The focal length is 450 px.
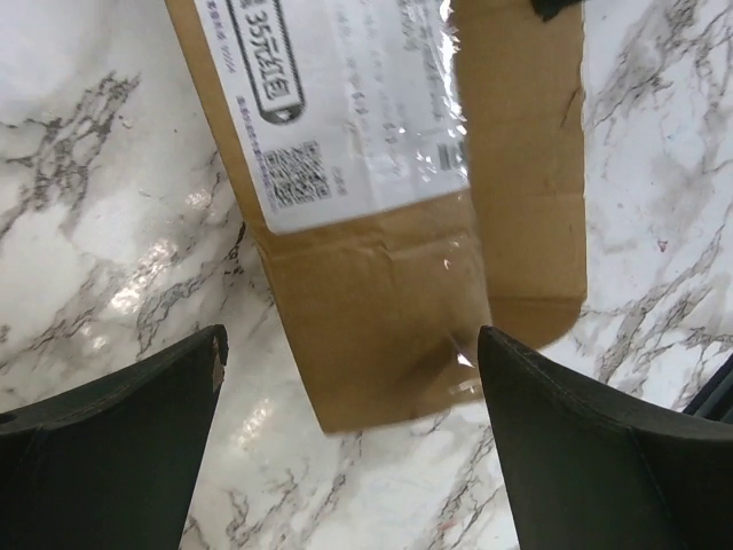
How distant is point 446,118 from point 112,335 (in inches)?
7.00

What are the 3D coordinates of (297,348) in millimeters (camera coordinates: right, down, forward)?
(-24, 23, 152)

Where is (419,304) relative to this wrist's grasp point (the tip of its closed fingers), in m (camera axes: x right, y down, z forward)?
(0.023, -0.011, 0.000)

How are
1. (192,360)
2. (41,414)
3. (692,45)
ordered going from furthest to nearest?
(692,45), (192,360), (41,414)

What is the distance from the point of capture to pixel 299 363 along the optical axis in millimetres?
154

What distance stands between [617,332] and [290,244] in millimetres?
236

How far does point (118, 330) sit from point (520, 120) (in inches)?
7.83

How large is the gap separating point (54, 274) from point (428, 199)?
0.558 ft

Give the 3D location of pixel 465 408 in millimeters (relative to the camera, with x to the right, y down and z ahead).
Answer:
(57, 76, 266)

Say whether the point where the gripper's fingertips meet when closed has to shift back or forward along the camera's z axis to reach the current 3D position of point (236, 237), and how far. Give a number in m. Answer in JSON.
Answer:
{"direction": "forward", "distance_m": 0.064}

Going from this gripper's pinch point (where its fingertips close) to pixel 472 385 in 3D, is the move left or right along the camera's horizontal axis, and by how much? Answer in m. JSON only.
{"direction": "right", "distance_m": 0.044}

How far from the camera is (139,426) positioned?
9.3 cm

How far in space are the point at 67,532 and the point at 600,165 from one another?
0.913ft

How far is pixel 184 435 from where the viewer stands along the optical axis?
115 millimetres

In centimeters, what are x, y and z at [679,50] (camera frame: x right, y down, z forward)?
(17.6, -13.0, 25.2)

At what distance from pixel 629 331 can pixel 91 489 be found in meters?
0.298

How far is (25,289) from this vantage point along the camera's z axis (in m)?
0.195

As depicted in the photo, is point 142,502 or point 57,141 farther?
point 57,141

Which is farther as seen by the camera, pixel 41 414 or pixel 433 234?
pixel 433 234

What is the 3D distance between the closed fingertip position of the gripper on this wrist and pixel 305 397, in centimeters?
10.3

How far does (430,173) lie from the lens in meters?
0.135

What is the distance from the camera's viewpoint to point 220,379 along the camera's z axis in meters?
0.140

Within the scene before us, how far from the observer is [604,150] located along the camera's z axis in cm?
25.3

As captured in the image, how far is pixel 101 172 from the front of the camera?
0.634 ft

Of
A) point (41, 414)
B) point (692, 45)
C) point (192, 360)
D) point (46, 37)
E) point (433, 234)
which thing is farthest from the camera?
point (692, 45)

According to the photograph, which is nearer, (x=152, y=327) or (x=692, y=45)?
(x=152, y=327)

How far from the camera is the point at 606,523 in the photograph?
0.231ft
